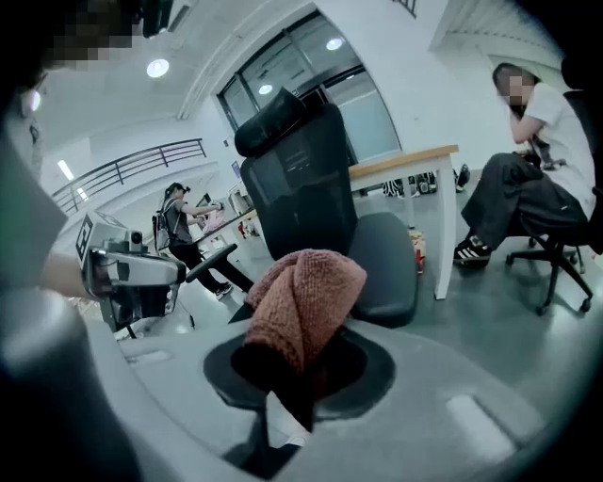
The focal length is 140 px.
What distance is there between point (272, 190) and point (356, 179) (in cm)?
33.1

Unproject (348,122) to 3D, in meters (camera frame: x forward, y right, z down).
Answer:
(2.151, 0.850, -2.285)

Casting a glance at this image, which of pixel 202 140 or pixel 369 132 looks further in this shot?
pixel 202 140

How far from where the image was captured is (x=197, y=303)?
69.96 inches

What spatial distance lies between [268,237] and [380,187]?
2774 mm

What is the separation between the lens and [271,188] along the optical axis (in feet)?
1.847

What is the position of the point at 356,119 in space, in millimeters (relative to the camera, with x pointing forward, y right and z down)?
(2054, 992, -2315)

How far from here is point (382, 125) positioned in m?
1.939

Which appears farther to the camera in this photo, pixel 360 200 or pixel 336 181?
pixel 360 200

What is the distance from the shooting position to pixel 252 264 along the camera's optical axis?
7.052ft

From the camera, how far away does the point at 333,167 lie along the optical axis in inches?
16.43

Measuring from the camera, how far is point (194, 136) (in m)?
3.098

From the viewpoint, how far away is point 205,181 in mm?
4148

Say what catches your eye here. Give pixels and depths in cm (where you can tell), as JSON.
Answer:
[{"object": "wooden desk", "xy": [405, 165], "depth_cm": 36.9}, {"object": "seated person", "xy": [528, 180]}]

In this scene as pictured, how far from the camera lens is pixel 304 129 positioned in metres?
0.410

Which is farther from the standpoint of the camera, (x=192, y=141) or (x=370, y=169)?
(x=192, y=141)

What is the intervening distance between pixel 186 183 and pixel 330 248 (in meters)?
4.627

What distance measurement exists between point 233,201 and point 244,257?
1.815 meters
